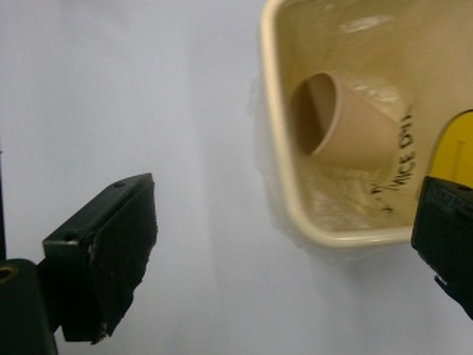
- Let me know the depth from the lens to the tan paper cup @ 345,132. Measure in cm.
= 24.0
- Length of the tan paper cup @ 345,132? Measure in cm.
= 9.9
